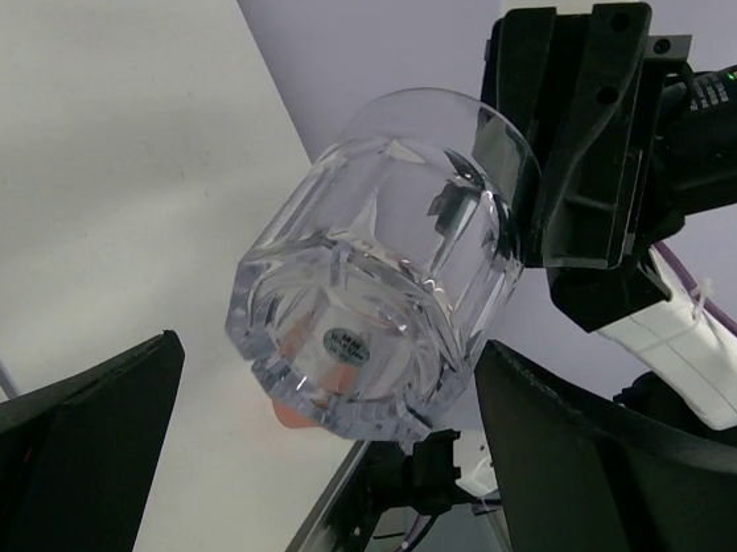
Determine the distance from the spot at pixel <370, 452> to the spot at pixel <687, 23>. Measure in metres. Just the number. 0.667
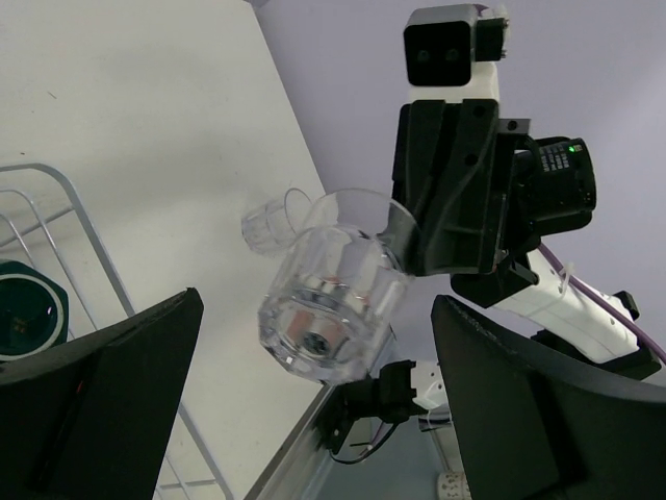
Determine the distance from the spot at pixel <70, 118> to the spot at pixel <580, 75>. Measure in metres. Just the number. 0.753
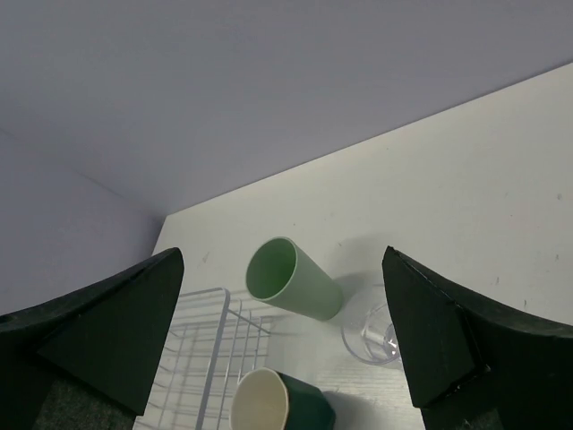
Determine the distance from the spot at pixel <192, 359> to the spot at pixel <60, 16>. Measure in metres. Just the number. 0.600
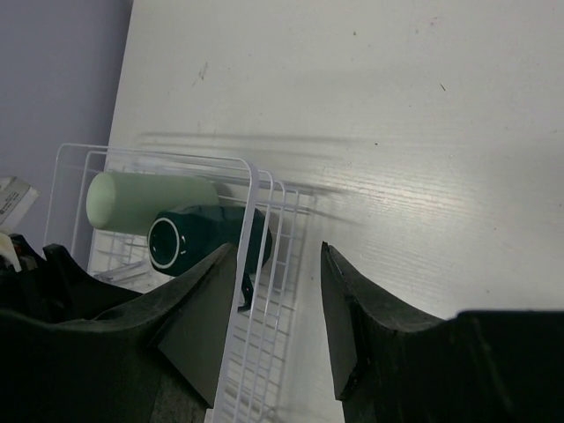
Determine the distance from the spot at pixel <381, 61> to the spot at pixel <76, 213>. Measure in metres. Just the number. 0.627
